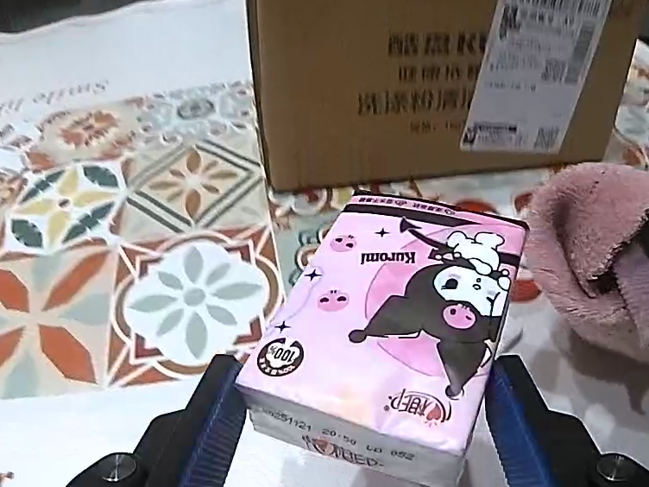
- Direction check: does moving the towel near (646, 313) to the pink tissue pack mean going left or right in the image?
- left
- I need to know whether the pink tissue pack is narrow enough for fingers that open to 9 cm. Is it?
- yes
